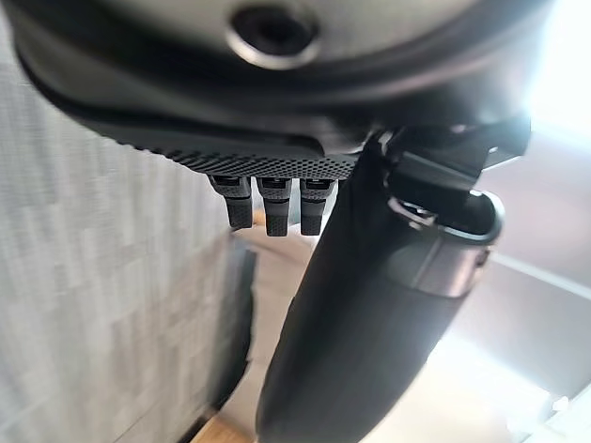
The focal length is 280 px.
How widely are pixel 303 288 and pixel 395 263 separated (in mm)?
27

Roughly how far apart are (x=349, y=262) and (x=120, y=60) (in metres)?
0.055

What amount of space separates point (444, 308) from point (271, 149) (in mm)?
52

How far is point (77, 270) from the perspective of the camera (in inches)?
29.19

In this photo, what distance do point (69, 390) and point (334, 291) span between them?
1162mm

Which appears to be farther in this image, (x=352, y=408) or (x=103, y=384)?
(x=103, y=384)

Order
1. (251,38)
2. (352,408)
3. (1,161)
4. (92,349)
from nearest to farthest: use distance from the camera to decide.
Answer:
1. (251,38)
2. (352,408)
3. (1,161)
4. (92,349)

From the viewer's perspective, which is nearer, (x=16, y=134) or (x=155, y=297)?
(x=16, y=134)

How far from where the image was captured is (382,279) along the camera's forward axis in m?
0.058

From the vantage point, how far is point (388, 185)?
6.0 cm

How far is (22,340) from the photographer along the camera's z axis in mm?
686

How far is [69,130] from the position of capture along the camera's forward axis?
1.998 feet

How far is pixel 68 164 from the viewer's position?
63.1 centimetres

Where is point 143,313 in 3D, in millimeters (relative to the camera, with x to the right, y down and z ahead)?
(-521, 319, 984)

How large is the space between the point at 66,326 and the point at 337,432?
0.965 m

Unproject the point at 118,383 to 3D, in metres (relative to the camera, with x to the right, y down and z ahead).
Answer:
(-0.628, 0.578, 1.015)

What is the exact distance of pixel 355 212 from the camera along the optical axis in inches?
2.40

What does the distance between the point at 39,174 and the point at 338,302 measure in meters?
0.752

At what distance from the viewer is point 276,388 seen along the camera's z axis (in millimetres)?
78

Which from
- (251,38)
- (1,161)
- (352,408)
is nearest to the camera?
(251,38)

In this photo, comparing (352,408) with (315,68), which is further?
(352,408)

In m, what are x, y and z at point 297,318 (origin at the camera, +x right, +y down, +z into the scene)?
(0.000, 0.025, 0.073)

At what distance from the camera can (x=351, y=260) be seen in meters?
0.061
